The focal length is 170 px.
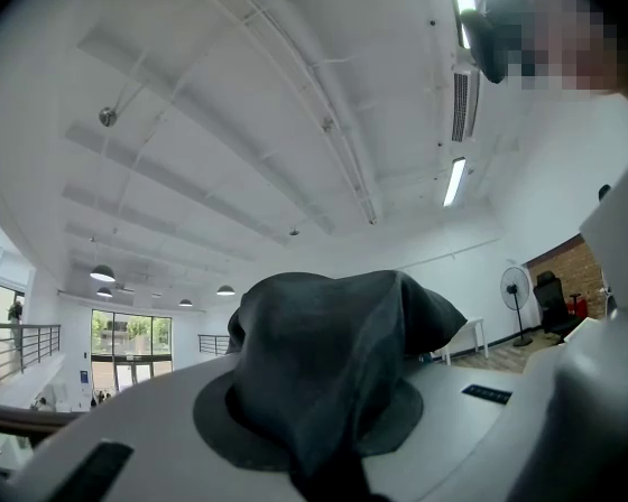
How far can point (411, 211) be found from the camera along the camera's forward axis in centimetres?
390.7

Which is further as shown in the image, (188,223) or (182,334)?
(182,334)

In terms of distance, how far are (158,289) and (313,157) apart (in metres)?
6.571

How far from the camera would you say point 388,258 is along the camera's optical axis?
3951mm

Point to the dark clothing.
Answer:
[326, 334]

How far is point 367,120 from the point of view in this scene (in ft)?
6.227

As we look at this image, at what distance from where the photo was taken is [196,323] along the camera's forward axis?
606.5cm

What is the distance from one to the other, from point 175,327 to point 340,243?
7.378 metres

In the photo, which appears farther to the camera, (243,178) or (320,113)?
(243,178)

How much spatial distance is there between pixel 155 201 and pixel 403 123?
14.494 feet

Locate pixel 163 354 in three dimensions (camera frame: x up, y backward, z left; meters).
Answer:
(-4.267, -4.712, 6.187)

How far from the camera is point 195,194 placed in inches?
106.58

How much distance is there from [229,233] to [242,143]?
8.392 feet

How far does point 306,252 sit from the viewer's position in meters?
4.956

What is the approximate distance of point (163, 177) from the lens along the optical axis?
214.2cm

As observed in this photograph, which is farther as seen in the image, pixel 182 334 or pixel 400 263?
pixel 182 334

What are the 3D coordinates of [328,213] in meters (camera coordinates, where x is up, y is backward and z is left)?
(0.854, -3.813, -0.321)

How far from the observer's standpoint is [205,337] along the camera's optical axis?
5791 millimetres
